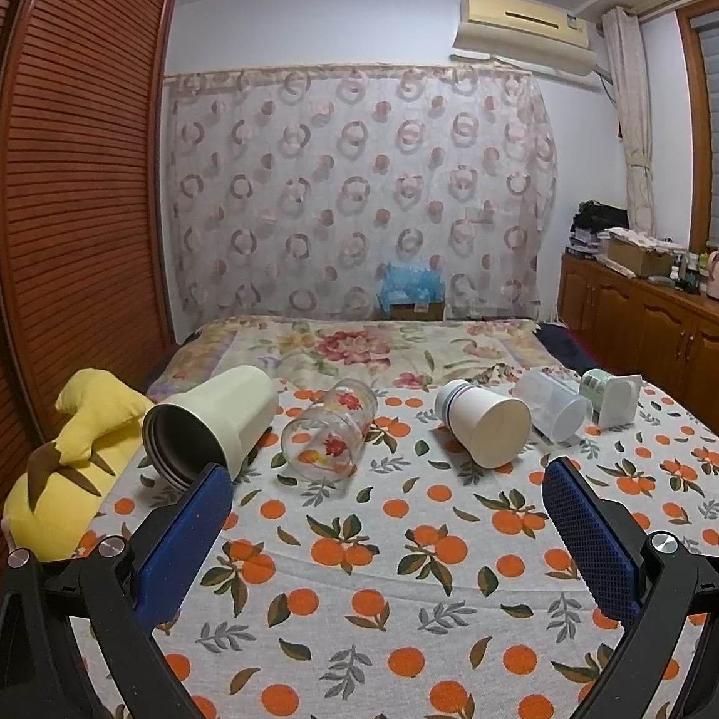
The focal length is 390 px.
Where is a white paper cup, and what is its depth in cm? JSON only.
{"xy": [491, 425], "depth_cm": 32.7}
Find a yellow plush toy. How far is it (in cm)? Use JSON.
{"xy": [99, 414], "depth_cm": 47.2}
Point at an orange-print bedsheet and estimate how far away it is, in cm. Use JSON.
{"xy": [415, 600], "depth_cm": 21.4}
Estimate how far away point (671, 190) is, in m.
1.610
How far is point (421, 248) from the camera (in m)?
2.205
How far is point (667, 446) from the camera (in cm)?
35.3
